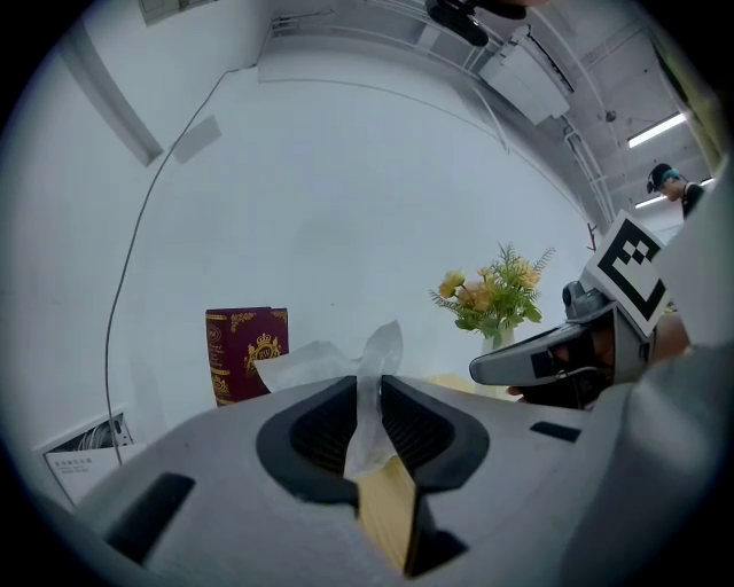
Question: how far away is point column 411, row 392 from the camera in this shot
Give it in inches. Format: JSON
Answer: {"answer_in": 3.2}

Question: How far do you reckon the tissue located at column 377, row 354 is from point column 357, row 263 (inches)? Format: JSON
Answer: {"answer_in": 14.9}

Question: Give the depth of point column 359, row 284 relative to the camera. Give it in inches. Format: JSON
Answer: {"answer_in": 18.5}

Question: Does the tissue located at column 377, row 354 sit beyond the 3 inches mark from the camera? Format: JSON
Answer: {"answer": true}

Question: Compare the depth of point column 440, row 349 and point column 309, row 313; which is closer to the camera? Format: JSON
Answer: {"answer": "point column 309, row 313"}

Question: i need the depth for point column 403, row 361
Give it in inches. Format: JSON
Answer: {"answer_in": 19.0}

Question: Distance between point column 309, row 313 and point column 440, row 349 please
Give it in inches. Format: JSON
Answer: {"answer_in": 16.4}

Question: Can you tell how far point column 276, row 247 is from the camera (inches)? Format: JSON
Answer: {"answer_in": 16.6}

